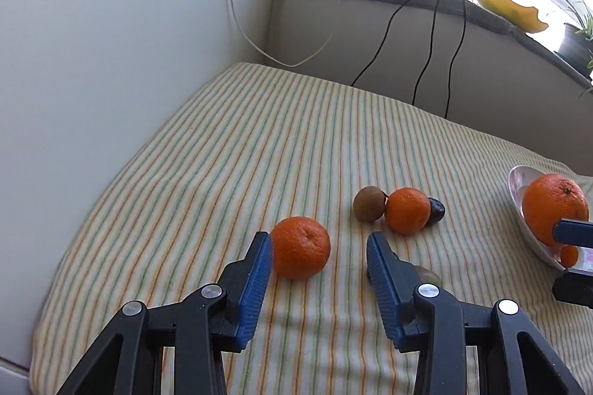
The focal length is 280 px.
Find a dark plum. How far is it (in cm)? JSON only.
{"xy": [435, 212], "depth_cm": 21.7}
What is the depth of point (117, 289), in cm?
12.3
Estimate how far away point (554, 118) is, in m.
0.498
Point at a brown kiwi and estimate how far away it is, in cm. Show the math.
Position in the image: (369, 204)
Endpoints: (365, 222), (373, 186)
Apparent size = sqrt((373 - 365)^2 + (222 - 186)^2) = 37 px
Actual size ≈ 2.9 cm
Depth = focal length * actual size / apparent size = 280 * 2.9 / 37 = 21.9 cm
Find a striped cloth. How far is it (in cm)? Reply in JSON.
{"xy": [281, 139], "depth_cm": 26.8}
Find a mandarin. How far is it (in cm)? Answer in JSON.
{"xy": [301, 247], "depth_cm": 15.1}
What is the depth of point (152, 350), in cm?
5.9
